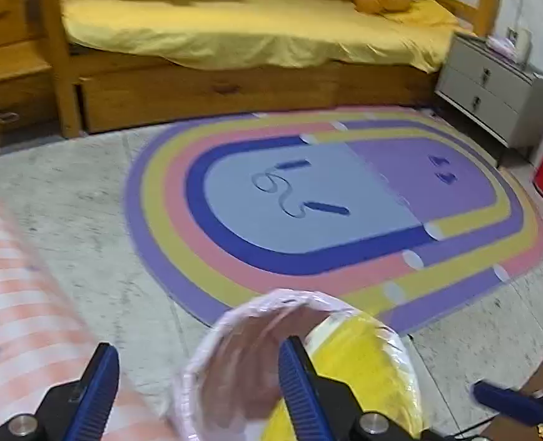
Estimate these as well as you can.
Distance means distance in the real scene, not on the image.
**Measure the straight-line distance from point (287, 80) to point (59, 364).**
128.4 cm

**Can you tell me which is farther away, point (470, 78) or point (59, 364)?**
Point (470, 78)

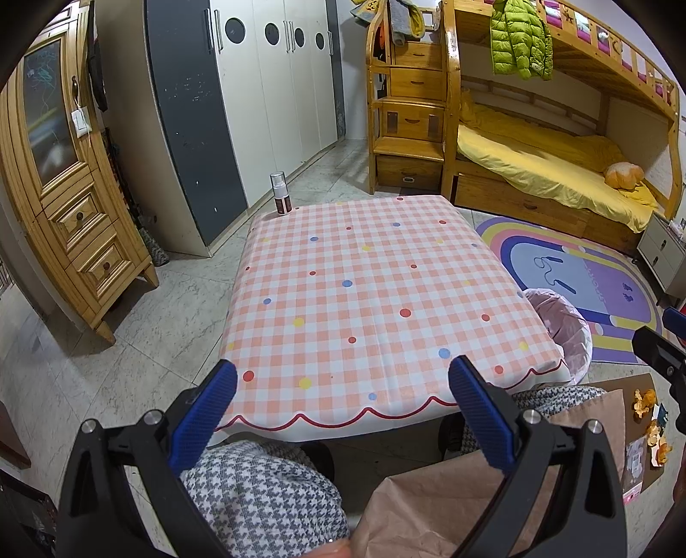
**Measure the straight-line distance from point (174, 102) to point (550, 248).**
190.7 cm

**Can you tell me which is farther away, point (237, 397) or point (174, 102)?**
Point (174, 102)

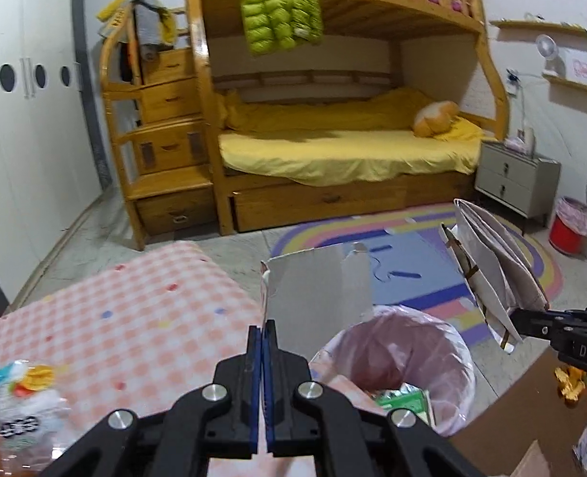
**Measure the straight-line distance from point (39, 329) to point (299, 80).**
271.9 cm

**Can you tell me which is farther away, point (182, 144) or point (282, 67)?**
Point (282, 67)

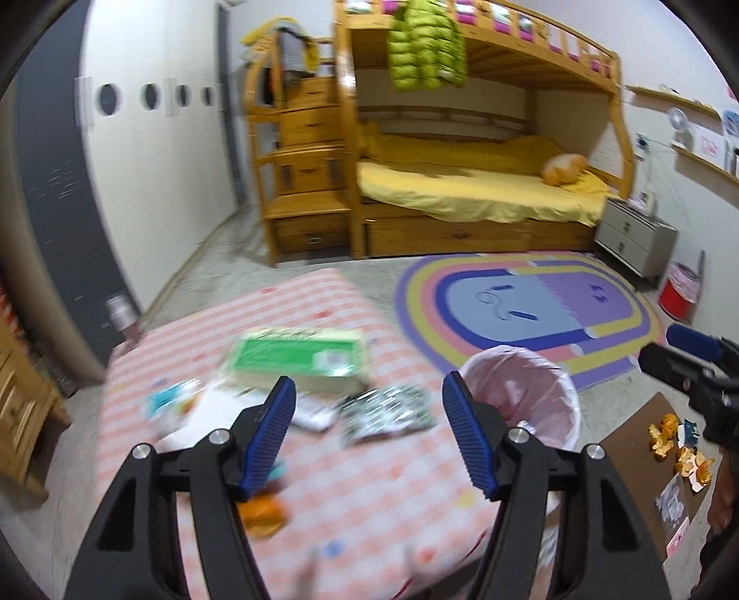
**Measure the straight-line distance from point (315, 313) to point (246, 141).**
259.2 cm

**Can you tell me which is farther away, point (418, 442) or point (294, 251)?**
Point (294, 251)

